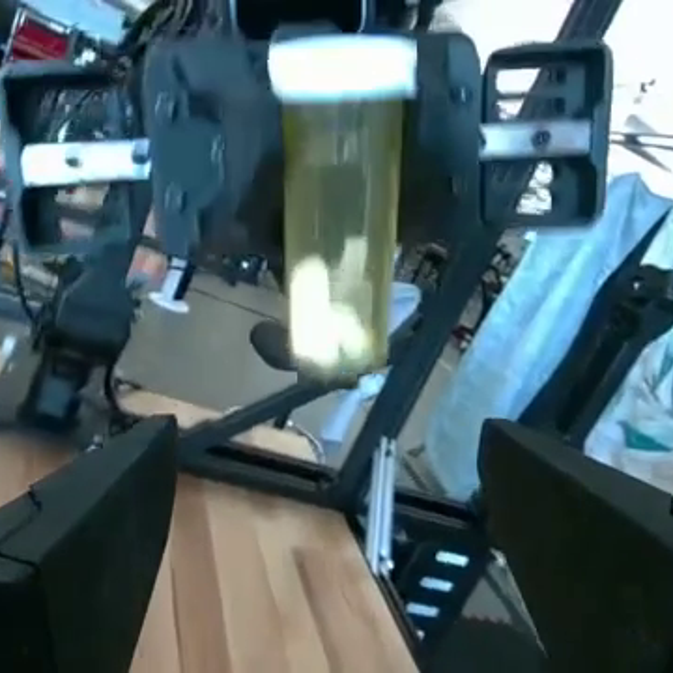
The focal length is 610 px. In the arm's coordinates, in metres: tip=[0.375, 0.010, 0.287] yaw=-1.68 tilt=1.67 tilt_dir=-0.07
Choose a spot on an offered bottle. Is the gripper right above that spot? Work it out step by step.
Offered bottle: at (337, 206)
Spot straight below the gripper: below the image
Gap right in the image ≈ -0.015 m
Gap up in the image ≈ 0.041 m
Image right, in the arm's axes = (cos(yaw), sin(yaw)) = (cos(-1.68), sin(-1.68)) = (-0.109, -0.994)
Image up, in the arm's axes = (-sin(yaw), cos(yaw)) = (0.994, -0.109)
Move = gap right × image right + gap up × image up = -0.015 × (-0.109, -0.994) + 0.041 × (0.994, -0.109) = (0.042, 0.010) m
New position = tip + move = (0.375, 0.010) + (0.042, 0.010) = (0.417, 0.020) m
Distance to move = √(0.042² + 0.010²) = 0.043 m
Lined up (within 0.02 m)? 0.043 ≥ 0.02, so no
